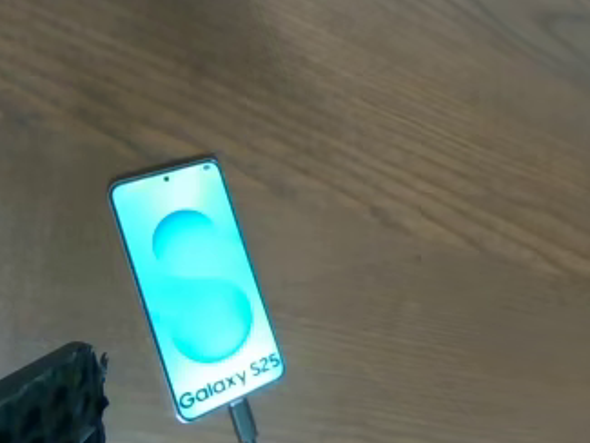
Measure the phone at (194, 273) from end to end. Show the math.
Real span ≈ 14.6 cm
Opposite edges: (161, 169), (234, 400)
Apparent span = √((234 - 161)² + (400 - 169)²) = 242 px
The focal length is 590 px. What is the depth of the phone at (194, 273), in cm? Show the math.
Distance from the camera = focal length × real span / apparent span = 590 × 14.6 / 242 = 35.6 cm
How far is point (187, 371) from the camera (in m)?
0.344
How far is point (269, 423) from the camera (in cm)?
36.8
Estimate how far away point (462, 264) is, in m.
0.471
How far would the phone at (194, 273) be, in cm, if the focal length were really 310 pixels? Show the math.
Distance from the camera = focal length × real span / apparent span = 310 × 14.6 / 242 = 18.7 cm
